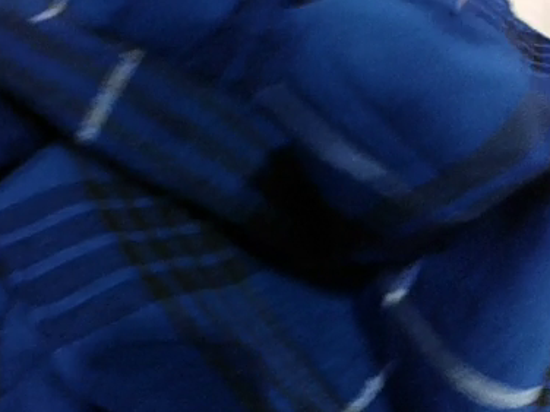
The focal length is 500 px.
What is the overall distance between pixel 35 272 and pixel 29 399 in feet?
0.113

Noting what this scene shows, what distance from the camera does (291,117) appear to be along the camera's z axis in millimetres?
112

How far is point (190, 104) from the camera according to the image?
0.120 m

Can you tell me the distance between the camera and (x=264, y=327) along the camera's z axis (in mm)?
125

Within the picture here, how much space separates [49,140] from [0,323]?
2.14 inches

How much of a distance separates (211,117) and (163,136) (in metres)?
0.013

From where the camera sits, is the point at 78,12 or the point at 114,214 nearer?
the point at 78,12

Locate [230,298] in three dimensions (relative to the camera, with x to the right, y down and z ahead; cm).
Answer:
(-1.2, 2.4, 12.8)

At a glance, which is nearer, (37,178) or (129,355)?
(129,355)

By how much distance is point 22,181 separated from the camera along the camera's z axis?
0.431 feet

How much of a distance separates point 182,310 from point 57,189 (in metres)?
0.050

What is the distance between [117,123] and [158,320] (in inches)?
1.95

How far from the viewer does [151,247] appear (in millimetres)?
130

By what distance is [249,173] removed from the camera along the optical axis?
12.7cm

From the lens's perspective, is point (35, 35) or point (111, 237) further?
point (111, 237)

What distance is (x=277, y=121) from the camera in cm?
11.7

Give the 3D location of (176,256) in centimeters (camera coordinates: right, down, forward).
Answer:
(-2.6, 1.4, 13.1)

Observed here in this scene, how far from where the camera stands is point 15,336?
0.381ft

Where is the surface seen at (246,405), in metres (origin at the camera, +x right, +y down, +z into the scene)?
(-0.006, 0.044, 0.105)

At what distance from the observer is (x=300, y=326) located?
128 millimetres
